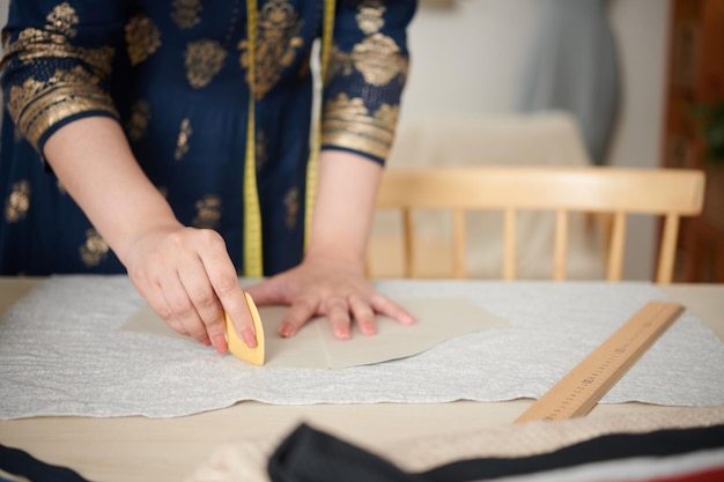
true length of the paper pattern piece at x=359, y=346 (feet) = 1.3
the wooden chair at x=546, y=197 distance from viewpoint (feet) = 6.0
